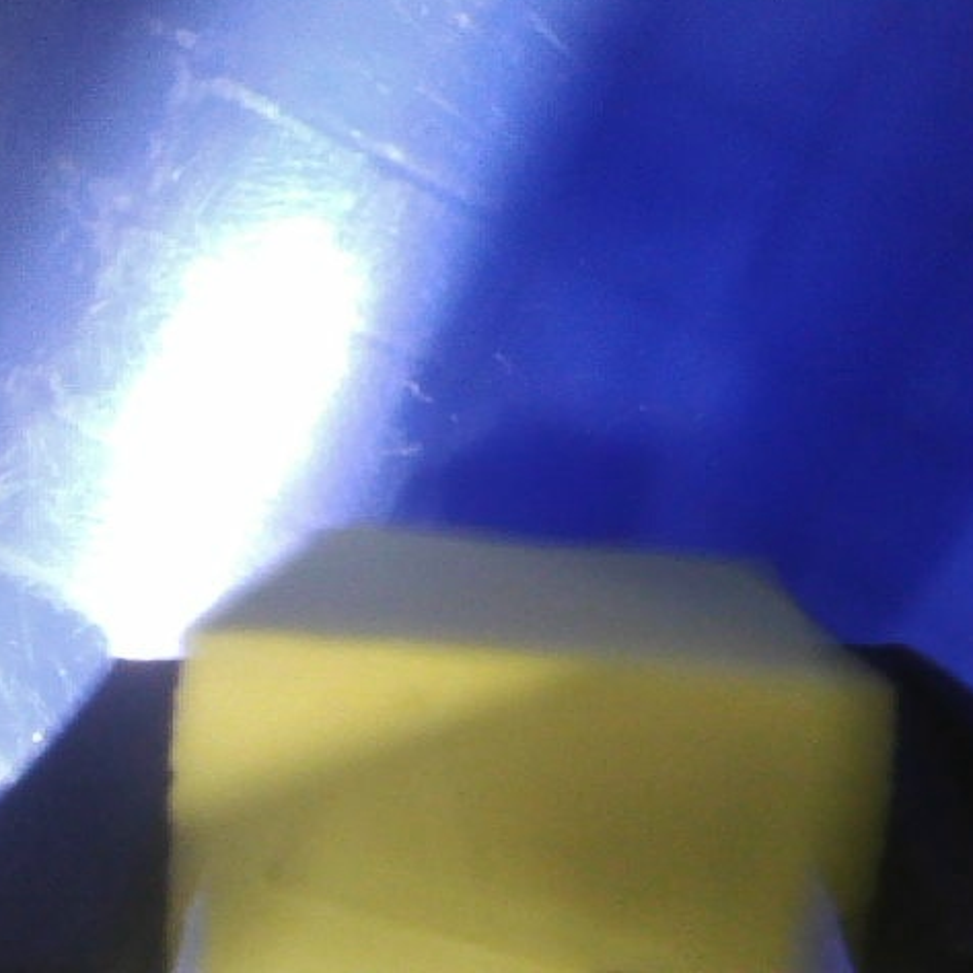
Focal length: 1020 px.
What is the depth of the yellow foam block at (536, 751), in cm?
8.1
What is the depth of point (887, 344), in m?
0.181
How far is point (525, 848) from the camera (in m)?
0.081
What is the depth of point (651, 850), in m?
0.081
